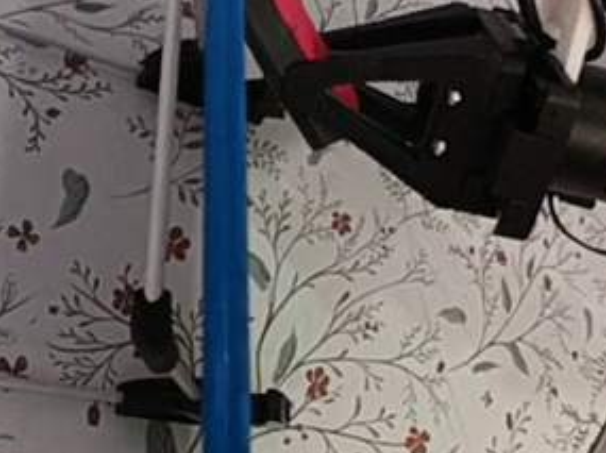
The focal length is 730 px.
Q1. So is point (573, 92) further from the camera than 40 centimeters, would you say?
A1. no

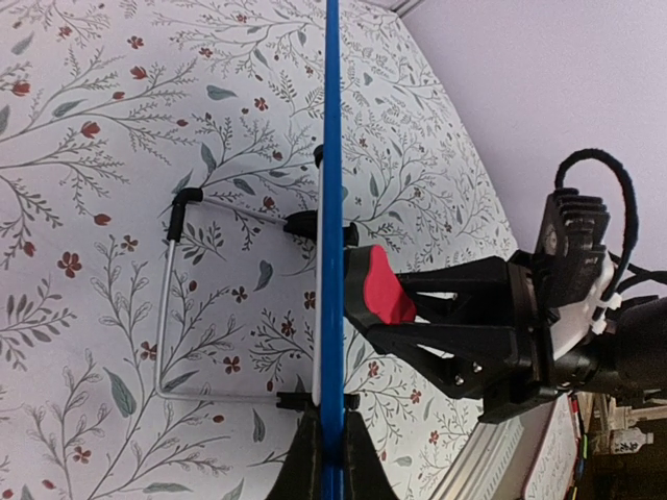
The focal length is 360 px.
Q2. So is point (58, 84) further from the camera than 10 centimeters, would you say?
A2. yes

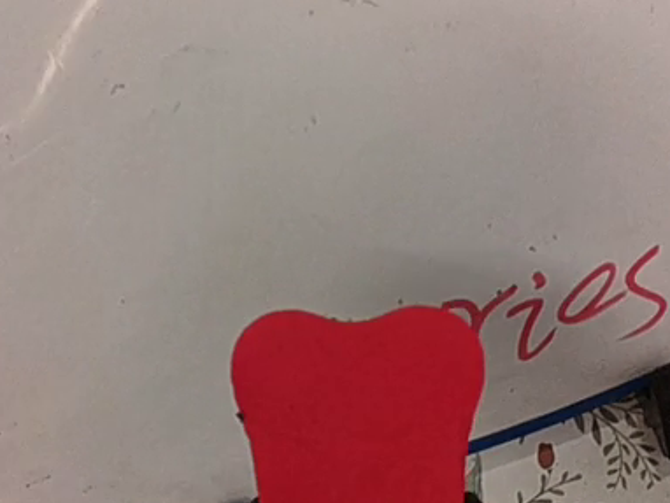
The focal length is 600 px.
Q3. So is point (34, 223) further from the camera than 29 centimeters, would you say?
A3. no

